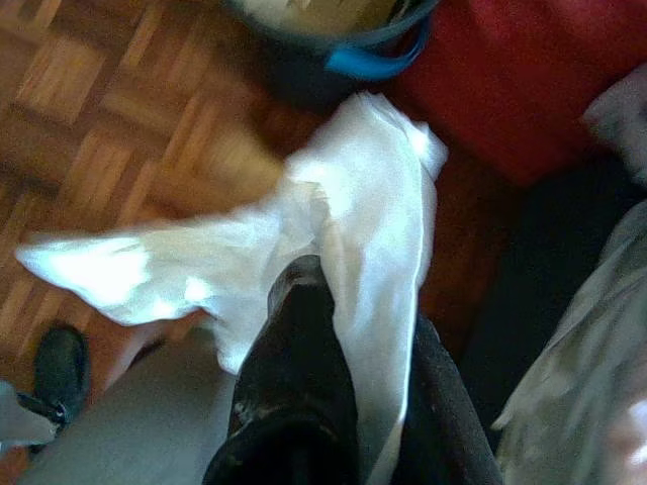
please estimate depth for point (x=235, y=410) 6.2cm
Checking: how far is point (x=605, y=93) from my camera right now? 41.9cm
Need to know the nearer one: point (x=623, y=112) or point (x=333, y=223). Point (x=333, y=223)
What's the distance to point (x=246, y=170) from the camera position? 65.1cm
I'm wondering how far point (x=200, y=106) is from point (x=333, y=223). 63.4cm
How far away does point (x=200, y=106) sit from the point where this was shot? 64.2cm
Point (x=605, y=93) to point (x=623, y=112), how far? 2.7cm
